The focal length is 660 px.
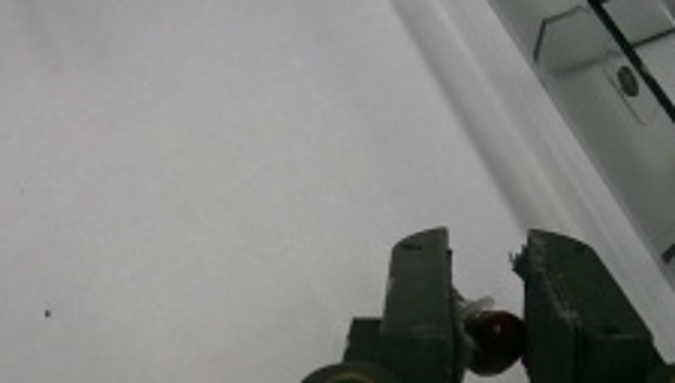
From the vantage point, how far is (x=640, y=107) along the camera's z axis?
12.3 centimetres

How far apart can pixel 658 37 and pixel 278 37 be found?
10.4 centimetres

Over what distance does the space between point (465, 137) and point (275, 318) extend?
66 mm

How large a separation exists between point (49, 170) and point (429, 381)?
13.2 cm

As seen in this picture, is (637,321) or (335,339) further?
(335,339)

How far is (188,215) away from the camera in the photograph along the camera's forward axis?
0.165 meters

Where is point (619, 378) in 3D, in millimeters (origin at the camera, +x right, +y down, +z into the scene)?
(32, 21, 69)

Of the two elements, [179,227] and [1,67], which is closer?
[179,227]

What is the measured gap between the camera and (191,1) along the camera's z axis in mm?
196

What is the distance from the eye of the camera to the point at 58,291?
160 millimetres

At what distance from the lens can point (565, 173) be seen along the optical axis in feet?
0.524

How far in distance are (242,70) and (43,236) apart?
0.064 m

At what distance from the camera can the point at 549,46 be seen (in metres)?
0.155

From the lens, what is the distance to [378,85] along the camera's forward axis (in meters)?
0.177

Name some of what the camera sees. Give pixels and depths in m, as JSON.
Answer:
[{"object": "red bead", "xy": [492, 339], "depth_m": 0.094}]

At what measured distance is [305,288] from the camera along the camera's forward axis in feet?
0.503

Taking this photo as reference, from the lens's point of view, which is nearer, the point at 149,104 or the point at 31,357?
the point at 31,357

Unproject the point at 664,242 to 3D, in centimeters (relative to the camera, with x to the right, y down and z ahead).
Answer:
(7.8, 1.2, 14.6)
